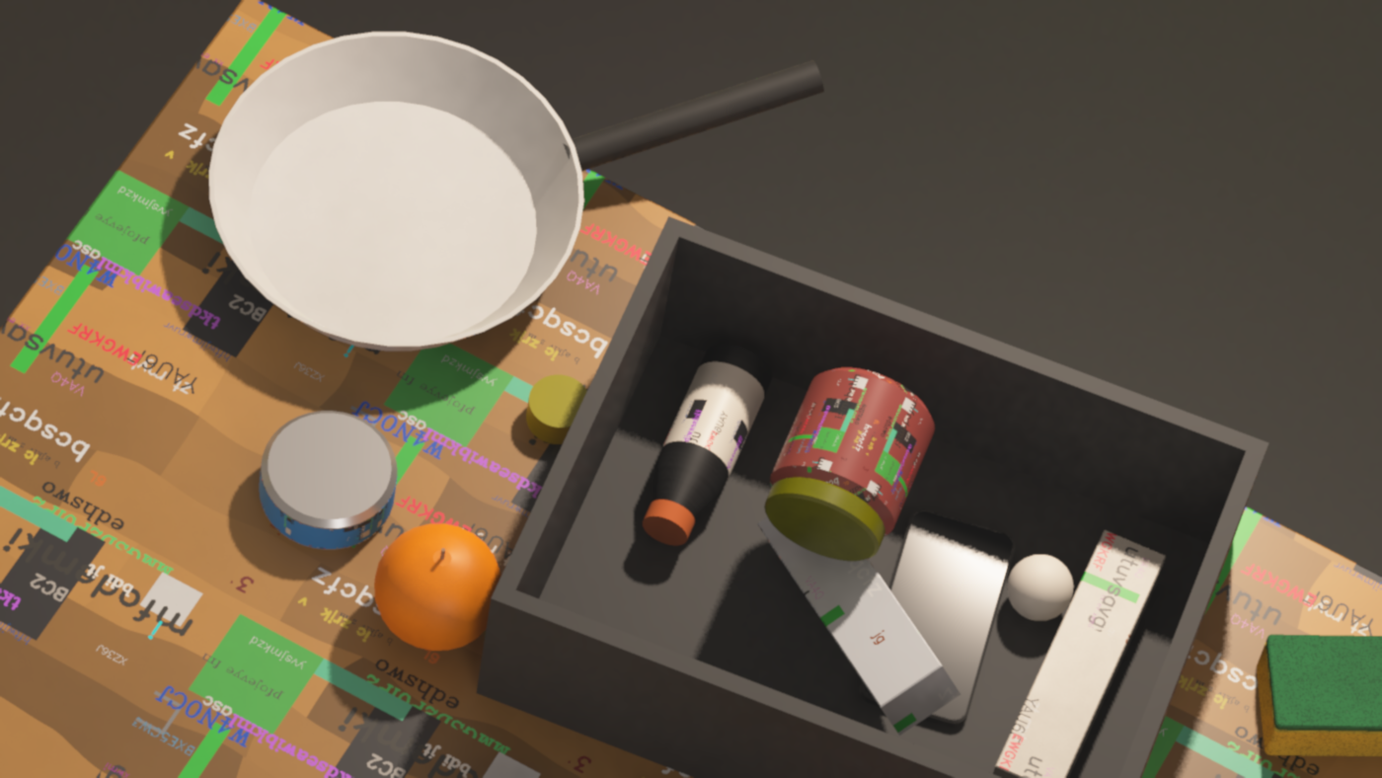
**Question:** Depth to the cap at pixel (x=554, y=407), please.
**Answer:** 3.77 m

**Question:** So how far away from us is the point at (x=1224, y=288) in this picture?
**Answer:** 4.79 m

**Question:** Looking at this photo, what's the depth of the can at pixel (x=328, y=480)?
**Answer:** 3.70 m

